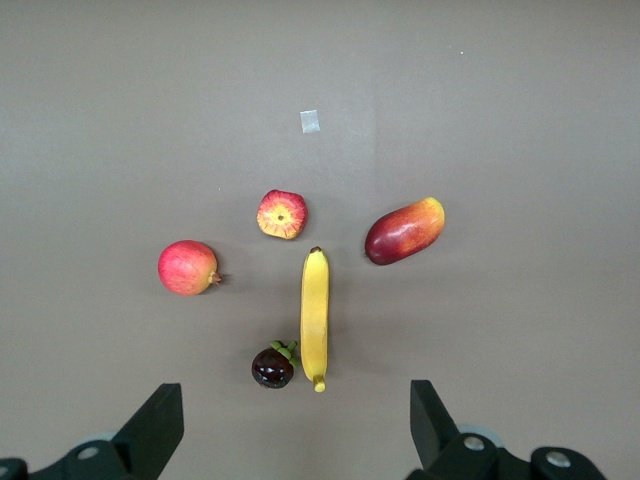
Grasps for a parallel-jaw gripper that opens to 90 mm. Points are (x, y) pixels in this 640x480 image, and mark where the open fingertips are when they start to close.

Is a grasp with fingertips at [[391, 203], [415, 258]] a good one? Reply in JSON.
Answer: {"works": true}

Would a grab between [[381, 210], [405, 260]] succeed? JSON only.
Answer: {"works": true}

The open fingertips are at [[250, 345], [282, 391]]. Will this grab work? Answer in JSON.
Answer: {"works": true}

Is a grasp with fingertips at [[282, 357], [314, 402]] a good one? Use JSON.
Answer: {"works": false, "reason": "finger_hits_object"}

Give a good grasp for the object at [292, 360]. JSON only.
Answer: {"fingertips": [[271, 337], [277, 390]]}

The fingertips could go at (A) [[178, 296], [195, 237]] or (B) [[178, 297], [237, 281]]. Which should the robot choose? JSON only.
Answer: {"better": "A", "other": "slips"}

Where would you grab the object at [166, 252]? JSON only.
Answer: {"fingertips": [[172, 239], [205, 294]]}

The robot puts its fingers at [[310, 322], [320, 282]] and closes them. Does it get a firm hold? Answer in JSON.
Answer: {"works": false, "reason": "too_narrow"}

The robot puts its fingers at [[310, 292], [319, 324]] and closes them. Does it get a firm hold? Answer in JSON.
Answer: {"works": false, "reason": "too_narrow"}

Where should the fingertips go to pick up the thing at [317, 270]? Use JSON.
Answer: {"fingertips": [[295, 308], [334, 309]]}

